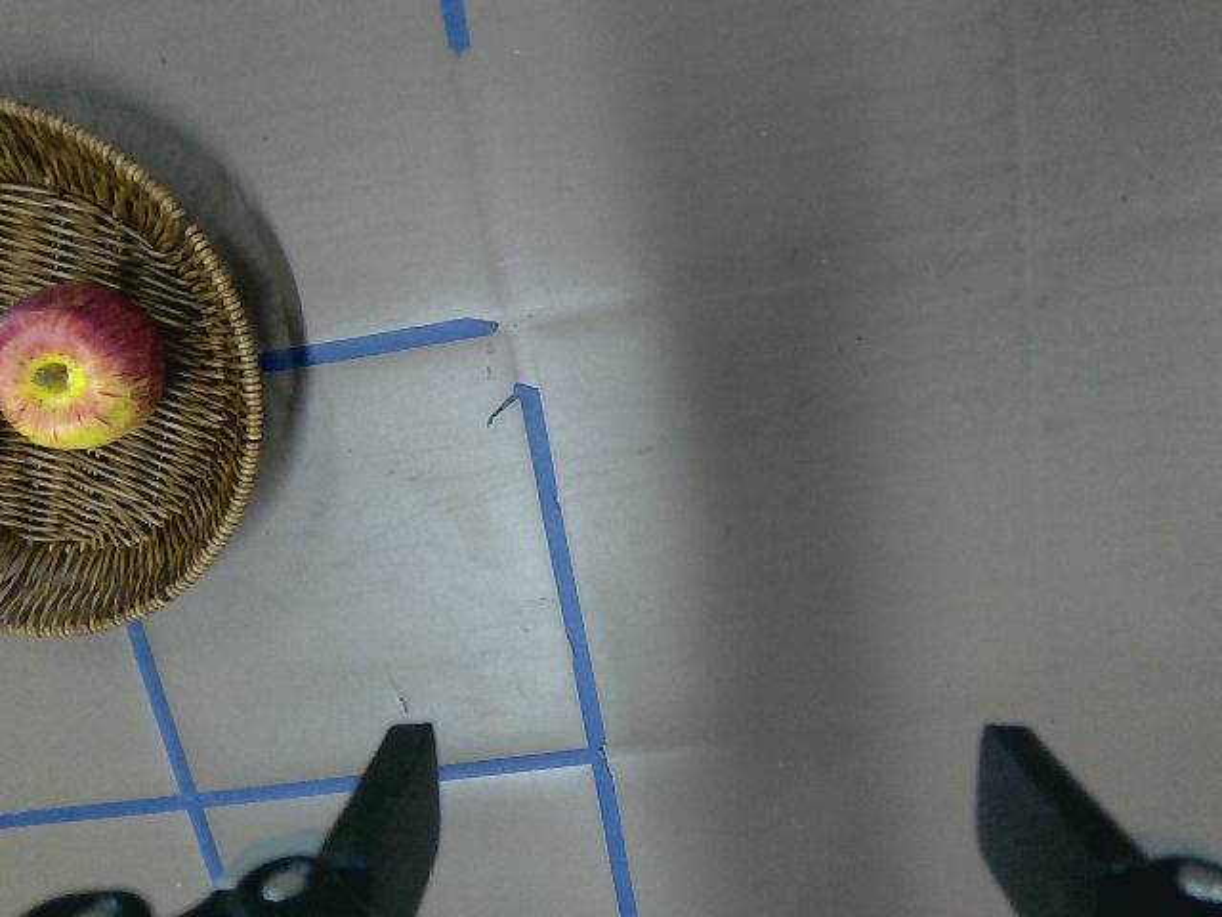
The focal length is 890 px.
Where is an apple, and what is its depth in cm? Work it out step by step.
Position in the image: (83, 352)
Opposite edges: (83, 283), (83, 447)
Apparent size = 447 - 283 = 164 px
Physical size ≈ 7.1 cm
Distance from the camera = focal length · physical size / apparent size = 890 · 7.1 / 164 = 38.5 cm
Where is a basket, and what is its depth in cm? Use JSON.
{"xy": [111, 526], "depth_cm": 45.0}
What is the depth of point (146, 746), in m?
0.49
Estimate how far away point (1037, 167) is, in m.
0.39
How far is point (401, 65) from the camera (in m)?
0.39
